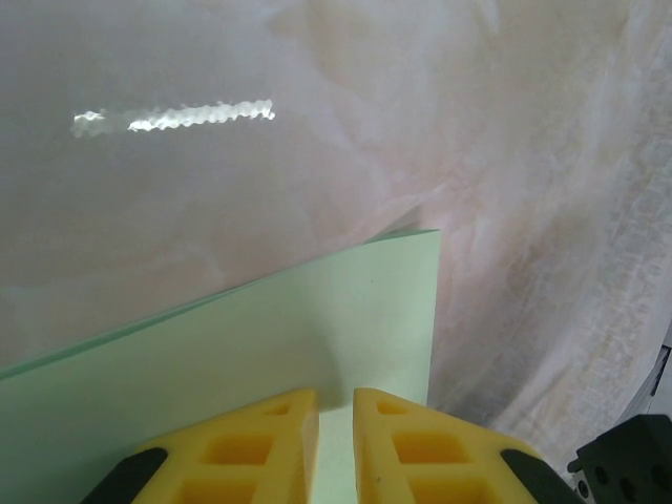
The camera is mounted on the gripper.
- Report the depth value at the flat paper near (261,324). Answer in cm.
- 7 centimetres.
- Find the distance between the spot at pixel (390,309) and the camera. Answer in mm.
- 99 millimetres.
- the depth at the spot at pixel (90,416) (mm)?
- 60 millimetres.
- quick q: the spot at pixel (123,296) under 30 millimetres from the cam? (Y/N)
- N.
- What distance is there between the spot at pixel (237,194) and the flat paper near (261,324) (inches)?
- 1 inch.
